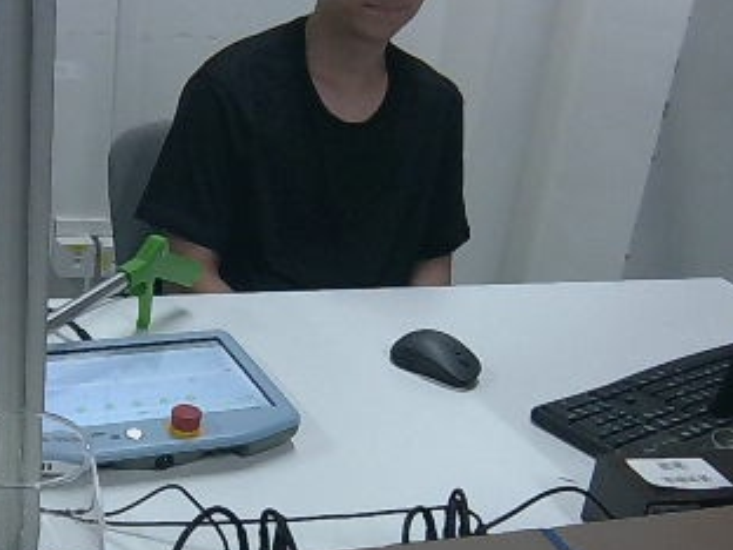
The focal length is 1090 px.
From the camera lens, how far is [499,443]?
3.793 feet

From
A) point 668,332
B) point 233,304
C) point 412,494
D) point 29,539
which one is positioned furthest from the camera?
point 668,332

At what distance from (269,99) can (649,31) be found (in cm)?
122.3

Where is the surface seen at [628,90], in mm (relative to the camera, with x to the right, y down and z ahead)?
(565, -399, 2519)

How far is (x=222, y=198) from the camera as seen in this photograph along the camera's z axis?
1.534 metres

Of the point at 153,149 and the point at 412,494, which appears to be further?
the point at 153,149

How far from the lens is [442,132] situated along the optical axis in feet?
5.489

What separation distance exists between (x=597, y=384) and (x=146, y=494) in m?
0.606

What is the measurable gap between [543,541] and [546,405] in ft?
1.437

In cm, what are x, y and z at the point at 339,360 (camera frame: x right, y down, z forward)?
(-3.2, 10.1, 129.4)

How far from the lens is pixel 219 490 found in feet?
3.224

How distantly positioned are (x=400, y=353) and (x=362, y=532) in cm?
38.1

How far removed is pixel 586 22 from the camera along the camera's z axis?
8.664ft

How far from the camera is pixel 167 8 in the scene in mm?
2692

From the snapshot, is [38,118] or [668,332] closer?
[38,118]

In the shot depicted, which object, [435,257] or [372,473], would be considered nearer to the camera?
[372,473]

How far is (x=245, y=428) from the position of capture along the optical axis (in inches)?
41.16

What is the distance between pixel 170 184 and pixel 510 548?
0.908 m

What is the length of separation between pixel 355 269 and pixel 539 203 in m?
1.250

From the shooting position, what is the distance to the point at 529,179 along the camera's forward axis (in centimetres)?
282.5

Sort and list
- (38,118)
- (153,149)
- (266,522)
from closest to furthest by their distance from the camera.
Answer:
(38,118)
(266,522)
(153,149)

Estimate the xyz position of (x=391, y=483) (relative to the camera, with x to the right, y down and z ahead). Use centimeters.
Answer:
(2.4, 19.9, 104.3)

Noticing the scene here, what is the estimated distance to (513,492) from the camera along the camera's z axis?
1065 millimetres
